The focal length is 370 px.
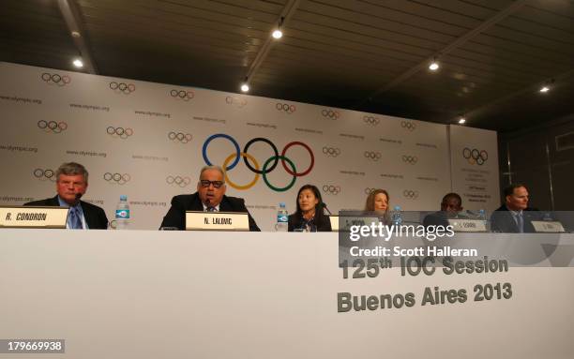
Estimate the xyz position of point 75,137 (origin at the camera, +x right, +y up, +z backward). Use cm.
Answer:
(-202, 40, -355)

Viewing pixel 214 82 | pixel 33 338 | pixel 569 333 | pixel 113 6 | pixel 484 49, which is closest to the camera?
pixel 33 338

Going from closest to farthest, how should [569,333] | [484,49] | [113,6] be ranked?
[569,333], [113,6], [484,49]

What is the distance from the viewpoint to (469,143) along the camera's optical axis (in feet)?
17.4

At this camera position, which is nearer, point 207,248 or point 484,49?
point 207,248

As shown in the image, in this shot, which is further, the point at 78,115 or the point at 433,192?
the point at 433,192

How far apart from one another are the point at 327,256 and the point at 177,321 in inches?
23.0

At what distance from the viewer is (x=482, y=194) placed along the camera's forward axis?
17.4 ft

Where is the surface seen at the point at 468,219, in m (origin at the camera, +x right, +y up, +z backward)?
(0.89, -0.20, -1.82)

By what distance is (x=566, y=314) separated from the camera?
5.84 ft

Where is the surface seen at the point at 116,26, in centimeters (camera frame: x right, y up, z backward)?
(-156, 140, -341)

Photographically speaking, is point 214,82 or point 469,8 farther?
point 214,82

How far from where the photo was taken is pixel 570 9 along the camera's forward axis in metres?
3.22

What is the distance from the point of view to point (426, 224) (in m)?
1.79

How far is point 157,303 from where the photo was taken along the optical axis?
48.1 inches

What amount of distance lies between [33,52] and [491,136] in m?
5.99

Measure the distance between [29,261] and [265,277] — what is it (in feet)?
2.47

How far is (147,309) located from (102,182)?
268cm

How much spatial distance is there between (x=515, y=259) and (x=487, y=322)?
13.7 inches

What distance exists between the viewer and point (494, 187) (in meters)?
5.42

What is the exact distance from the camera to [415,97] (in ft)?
16.5

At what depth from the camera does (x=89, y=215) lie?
2.31 m

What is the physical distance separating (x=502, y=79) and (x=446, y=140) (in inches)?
40.7
